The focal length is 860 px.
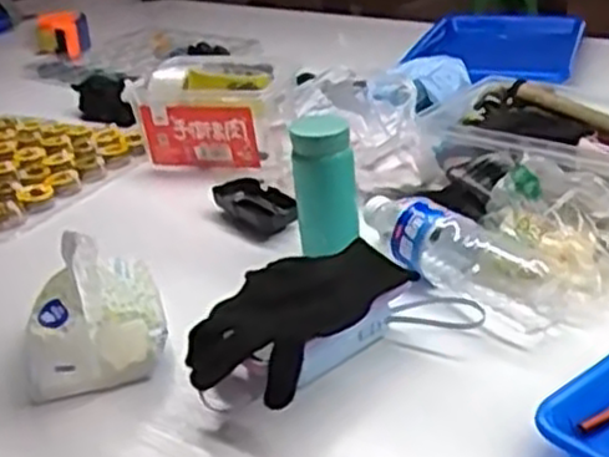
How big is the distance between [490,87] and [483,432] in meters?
0.529

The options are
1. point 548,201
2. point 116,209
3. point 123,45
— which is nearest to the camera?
point 548,201

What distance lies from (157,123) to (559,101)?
0.481m

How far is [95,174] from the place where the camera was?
1.061 m

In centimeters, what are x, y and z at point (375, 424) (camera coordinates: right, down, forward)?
(5.1, 14.1, 62.2)

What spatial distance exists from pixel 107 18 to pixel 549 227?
151.1 cm

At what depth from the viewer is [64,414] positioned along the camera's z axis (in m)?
0.652

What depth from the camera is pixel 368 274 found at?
68.2cm

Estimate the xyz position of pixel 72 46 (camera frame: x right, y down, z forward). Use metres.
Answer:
(-0.453, -0.358, 1.724)

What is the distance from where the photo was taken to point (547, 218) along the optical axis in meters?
0.725

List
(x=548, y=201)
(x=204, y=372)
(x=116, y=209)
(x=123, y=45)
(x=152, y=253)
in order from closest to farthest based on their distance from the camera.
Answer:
(x=204, y=372), (x=548, y=201), (x=152, y=253), (x=116, y=209), (x=123, y=45)

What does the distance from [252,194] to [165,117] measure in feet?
0.578

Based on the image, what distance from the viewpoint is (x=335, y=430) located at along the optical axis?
2.036 ft

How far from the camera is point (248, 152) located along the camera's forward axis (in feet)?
3.424

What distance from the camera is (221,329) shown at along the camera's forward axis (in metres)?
0.635

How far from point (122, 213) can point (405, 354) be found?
0.443 meters

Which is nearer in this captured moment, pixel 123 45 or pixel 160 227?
pixel 160 227

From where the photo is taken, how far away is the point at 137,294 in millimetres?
721

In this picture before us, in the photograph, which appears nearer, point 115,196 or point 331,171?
point 331,171

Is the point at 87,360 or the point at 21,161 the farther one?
the point at 21,161

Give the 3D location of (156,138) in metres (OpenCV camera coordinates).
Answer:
(-0.182, -0.111, 1.078)

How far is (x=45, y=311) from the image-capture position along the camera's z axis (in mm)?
663

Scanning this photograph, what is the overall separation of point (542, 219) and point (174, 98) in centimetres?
51.2
